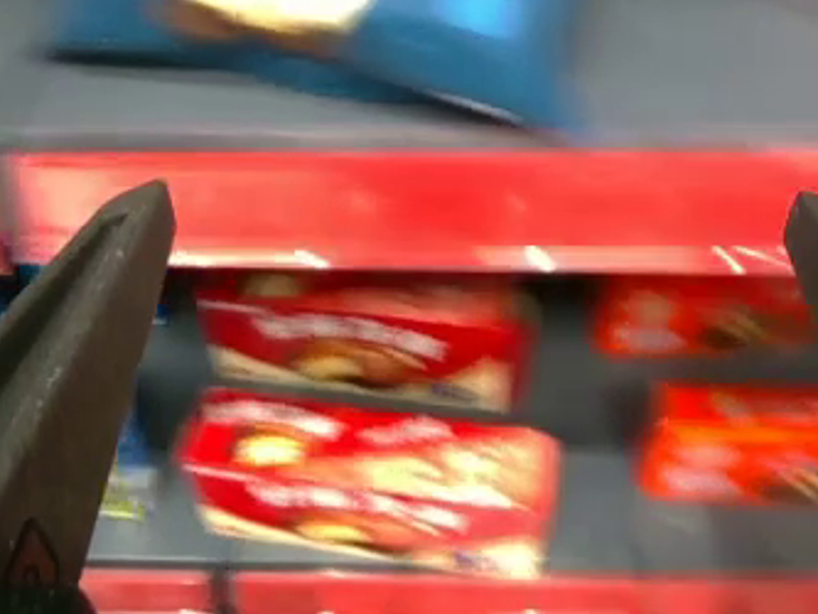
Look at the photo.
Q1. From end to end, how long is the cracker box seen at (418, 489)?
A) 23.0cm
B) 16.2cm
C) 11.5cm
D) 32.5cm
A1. A

